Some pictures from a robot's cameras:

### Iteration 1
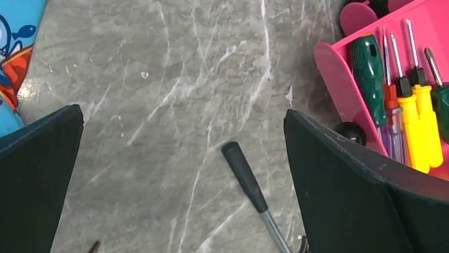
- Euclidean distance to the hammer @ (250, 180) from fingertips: 10 inches

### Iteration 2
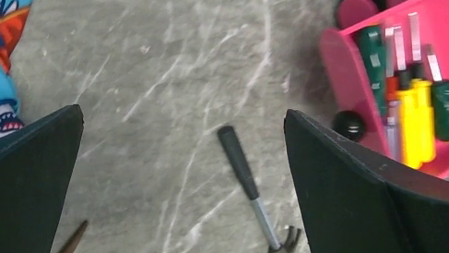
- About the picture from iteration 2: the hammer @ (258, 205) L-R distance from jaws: 3 inches right
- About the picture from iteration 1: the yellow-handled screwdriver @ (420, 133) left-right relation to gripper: right
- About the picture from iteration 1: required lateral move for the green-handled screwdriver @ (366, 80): right
